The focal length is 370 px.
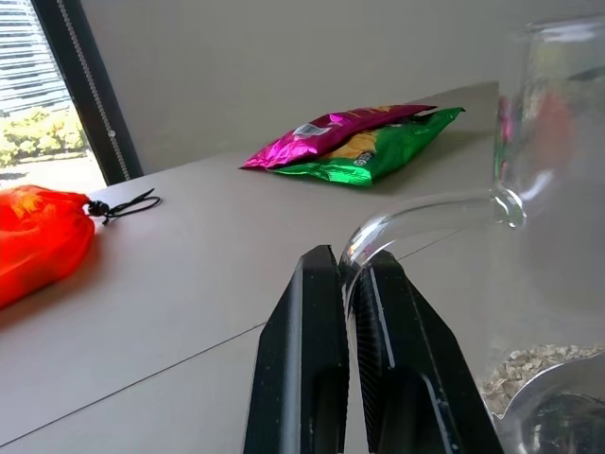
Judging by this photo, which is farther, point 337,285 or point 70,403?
point 70,403

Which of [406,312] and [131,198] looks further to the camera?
[131,198]

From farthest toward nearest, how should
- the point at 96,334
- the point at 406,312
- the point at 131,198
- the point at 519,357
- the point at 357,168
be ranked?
the point at 131,198 → the point at 357,168 → the point at 96,334 → the point at 519,357 → the point at 406,312

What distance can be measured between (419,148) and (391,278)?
0.351 meters

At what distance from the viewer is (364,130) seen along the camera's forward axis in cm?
40.8

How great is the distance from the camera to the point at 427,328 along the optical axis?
6.6cm

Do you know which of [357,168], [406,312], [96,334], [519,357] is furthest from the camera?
[357,168]

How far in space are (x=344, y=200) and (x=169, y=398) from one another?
8.55 inches

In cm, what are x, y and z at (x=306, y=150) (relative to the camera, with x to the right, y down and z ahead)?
(0.4, -8.1, 38.5)

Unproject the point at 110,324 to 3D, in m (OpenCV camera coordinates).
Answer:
(-0.114, 0.057, 0.220)

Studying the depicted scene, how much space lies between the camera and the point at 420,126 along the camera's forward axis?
41.1 centimetres

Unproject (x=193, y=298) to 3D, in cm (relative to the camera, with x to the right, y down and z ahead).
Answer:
(-6.7, 4.3, 23.1)

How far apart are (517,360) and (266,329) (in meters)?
0.122

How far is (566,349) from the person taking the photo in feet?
0.468

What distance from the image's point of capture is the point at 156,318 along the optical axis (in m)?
0.219

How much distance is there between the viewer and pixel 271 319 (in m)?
0.071

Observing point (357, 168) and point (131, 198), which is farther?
point (131, 198)

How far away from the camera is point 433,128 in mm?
412

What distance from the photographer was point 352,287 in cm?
8.0

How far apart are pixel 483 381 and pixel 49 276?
291 mm

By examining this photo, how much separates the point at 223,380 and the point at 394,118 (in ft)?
1.165

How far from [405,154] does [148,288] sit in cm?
27.0

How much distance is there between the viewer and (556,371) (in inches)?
5.08
